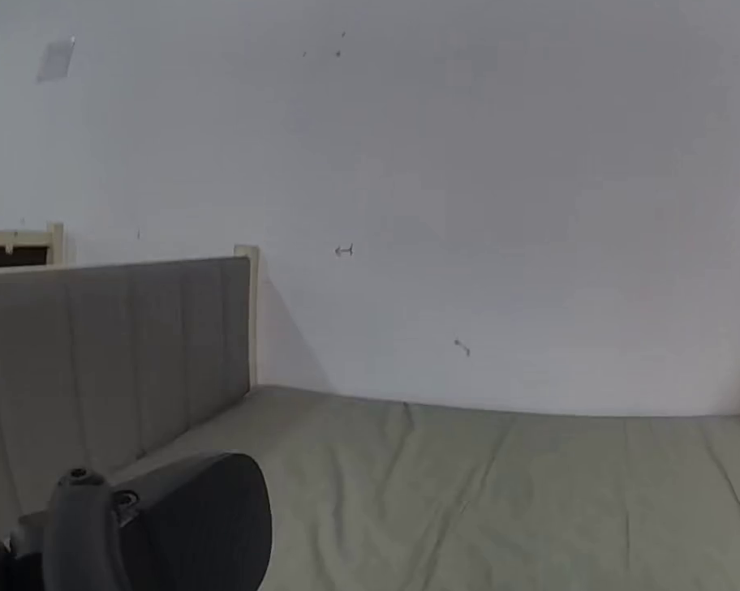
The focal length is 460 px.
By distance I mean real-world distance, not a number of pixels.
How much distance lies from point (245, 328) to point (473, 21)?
1.026 meters

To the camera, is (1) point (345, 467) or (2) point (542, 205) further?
(2) point (542, 205)

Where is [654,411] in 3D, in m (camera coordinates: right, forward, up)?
(0.747, 1.066, -0.342)

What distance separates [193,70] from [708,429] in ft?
5.967

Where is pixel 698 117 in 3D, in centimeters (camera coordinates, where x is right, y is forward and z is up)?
(85.1, 93.9, 47.9)

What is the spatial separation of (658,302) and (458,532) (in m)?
0.809

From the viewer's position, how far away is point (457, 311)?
1.180 meters

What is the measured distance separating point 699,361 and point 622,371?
22.8 cm

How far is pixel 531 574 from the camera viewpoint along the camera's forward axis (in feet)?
1.756

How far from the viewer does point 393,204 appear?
119.3 cm

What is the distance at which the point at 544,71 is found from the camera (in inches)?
41.10

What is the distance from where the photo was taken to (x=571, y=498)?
28.32 inches

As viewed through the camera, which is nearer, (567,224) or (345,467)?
(345,467)

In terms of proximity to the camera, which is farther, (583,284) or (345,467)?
(583,284)

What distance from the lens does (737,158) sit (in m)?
0.920

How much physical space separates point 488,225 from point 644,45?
0.670 m

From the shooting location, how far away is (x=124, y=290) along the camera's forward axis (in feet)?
2.625

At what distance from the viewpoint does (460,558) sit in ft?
1.916

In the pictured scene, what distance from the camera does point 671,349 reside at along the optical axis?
1038 mm

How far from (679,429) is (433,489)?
2.213 ft

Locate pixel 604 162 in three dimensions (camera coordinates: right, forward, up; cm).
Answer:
(58.6, 103.2, 34.1)
